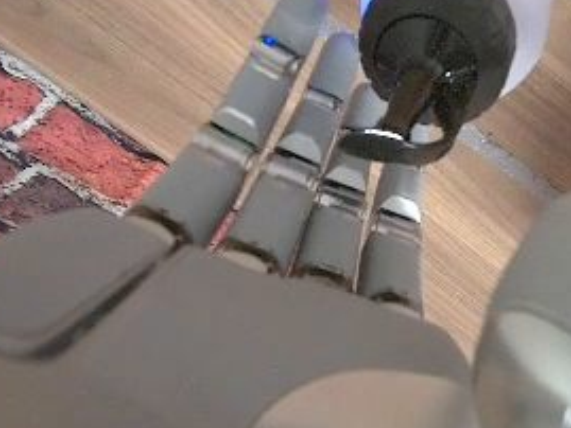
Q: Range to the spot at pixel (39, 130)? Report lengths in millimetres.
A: 522 millimetres from the camera.
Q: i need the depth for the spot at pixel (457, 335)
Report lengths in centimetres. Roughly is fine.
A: Approximately 51 centimetres.
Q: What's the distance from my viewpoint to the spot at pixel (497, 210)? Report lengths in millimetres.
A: Depth: 361 millimetres.
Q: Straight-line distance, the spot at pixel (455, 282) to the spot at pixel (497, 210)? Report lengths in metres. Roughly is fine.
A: It comes to 0.11 metres.
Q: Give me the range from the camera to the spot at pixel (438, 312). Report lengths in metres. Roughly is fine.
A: 0.49 metres or so.
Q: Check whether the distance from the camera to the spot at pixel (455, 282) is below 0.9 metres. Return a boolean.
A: true
